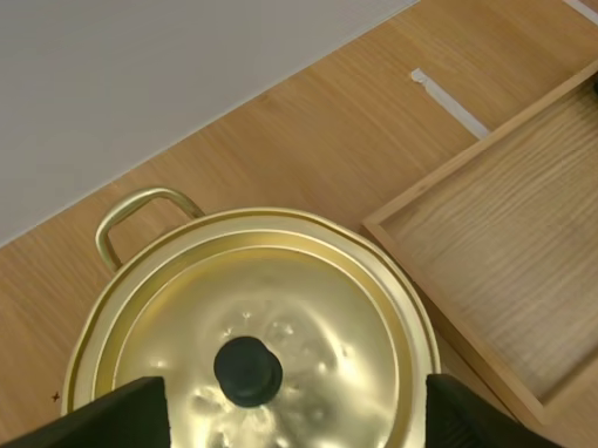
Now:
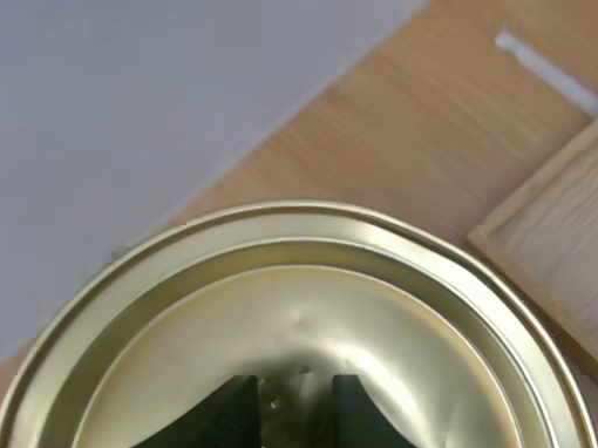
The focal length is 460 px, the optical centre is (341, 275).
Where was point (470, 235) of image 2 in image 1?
[364, 221]
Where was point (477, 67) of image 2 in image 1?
[391, 93]
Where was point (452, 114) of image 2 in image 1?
[365, 128]
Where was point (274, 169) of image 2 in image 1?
[204, 155]
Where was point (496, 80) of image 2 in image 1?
[406, 105]
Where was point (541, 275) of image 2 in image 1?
[423, 263]
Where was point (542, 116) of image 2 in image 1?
[439, 138]
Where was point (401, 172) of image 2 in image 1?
[316, 170]
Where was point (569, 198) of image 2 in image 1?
[453, 204]
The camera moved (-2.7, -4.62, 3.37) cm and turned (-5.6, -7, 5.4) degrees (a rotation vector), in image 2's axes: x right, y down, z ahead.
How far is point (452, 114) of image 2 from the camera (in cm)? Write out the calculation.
Match in image 1: (365, 128)
Lens distortion: small
Without the rotation = (365, 128) rotated by (5.6, 7, -5.4) degrees = (407, 70)
Parallax in x = 407 - 452 = -45 px
Pixels from centre = 407 - 341 = 66 px
Depth = (focal length * move right - pixels from centre * move ahead) / parallax = (460 * (-2.7) - 66 * 3.37) / (-45) = (-1242 - 222.42) / (-45) = -1464.42 / (-45) = 32.5 cm
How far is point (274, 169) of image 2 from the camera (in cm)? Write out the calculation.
Match in image 1: (204, 155)
Lens distortion: small
Without the rotation = (204, 155) rotated by (5.6, 7, -5.4) degrees = (248, 121)
Parallax in y = 121 - 169 = -48 px
Pixels from centre = 121 - 275 = -154 px
Depth = (focal length * move down - pixels from centre * move ahead) / parallax = (460 * (-4.62) - (-154) * 3.37) / (-48) = (-2125.2 - (-518.98)) / (-48) = -1606.22 / (-48) = 33.5 cm
